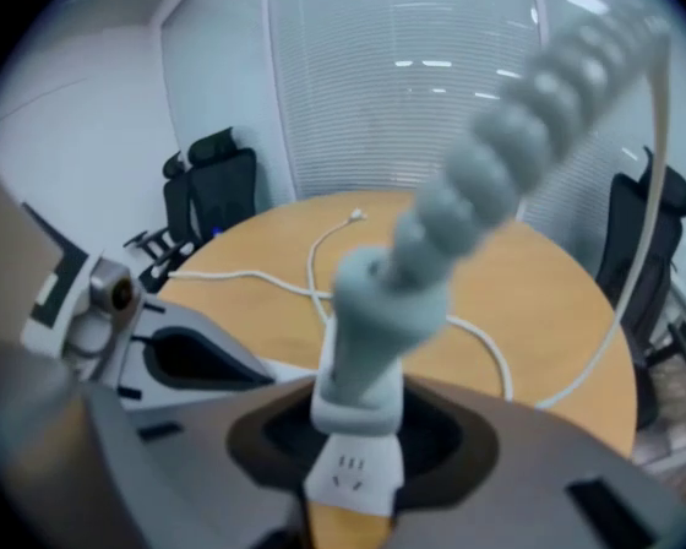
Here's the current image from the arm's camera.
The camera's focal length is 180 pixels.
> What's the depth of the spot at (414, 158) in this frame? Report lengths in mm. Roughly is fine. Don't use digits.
six hundred twenty-nine millimetres
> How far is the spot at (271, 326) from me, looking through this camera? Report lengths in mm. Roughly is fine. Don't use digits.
two hundred twenty-four millimetres
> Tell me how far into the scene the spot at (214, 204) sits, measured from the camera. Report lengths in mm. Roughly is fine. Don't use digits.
nine hundred forty-three millimetres
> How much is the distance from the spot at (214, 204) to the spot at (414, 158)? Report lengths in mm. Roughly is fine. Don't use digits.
one thousand sixty-four millimetres
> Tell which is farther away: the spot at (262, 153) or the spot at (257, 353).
the spot at (262, 153)
